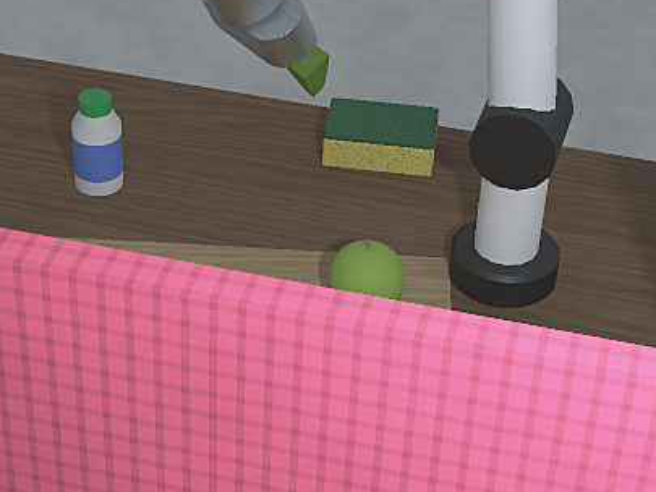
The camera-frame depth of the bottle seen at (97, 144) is 1.5 m.
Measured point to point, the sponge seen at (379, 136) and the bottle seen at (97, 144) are 0.3 m apart.
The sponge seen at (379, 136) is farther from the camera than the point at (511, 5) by 0.3 m.
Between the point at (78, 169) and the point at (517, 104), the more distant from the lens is the point at (78, 169).
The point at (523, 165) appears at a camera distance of 1.3 m.
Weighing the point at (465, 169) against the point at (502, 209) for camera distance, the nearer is the point at (502, 209).
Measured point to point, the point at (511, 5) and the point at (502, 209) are 0.2 m apart.
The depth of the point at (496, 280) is 1.4 m.
